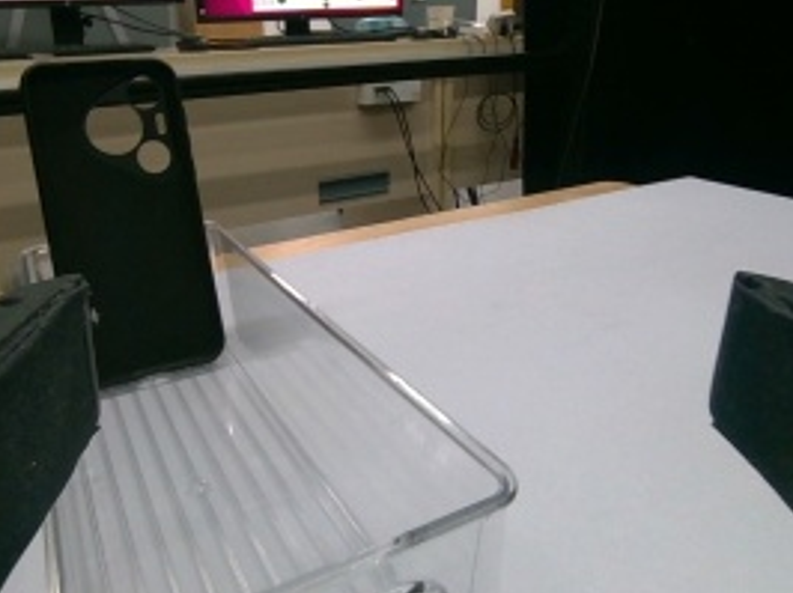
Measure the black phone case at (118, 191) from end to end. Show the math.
True size ≈ 16.1 cm
Opposite edges: (96, 64), (149, 369)
Size in pixels = √((149 - 96)² + (369 - 64)²) = 310 px
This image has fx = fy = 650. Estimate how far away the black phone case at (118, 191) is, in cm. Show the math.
Distance from the camera = focal length · true size / size in pixels = 650 · 16.1 / 310 = 33.8 cm
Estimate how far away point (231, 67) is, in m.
1.431
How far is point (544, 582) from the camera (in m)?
0.212
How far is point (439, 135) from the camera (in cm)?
178.0
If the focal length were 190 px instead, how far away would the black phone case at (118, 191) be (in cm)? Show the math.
Distance from the camera = focal length · true size / size in pixels = 190 · 16.1 / 310 = 9.9 cm
